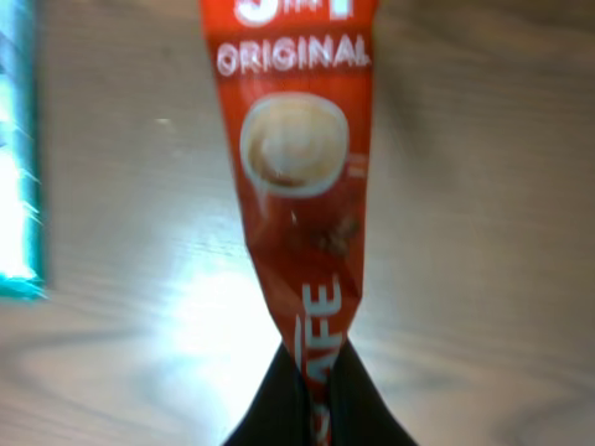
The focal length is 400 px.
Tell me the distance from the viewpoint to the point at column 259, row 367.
Close to 0.245 m.
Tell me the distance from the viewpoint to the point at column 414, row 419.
Close to 0.246 m.
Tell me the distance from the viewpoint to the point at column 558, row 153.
Close to 0.202 m.
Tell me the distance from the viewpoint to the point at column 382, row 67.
Close to 0.199 m.
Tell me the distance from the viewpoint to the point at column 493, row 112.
Close to 0.200 m.
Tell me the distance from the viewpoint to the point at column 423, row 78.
Close to 0.199 m.
